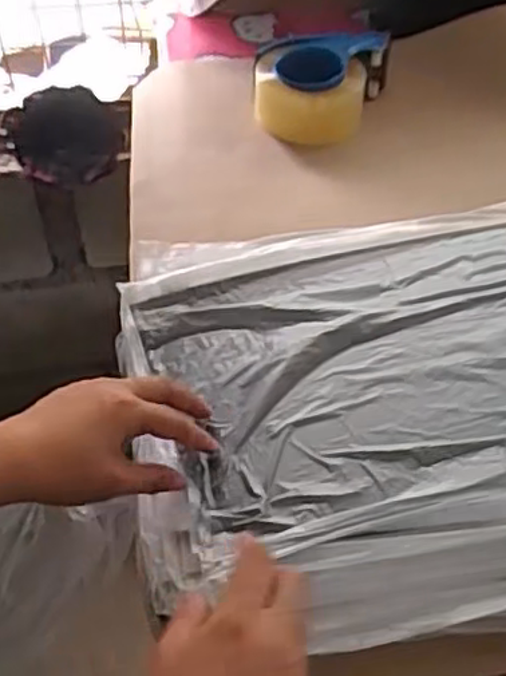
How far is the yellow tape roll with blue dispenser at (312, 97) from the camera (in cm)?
86.5
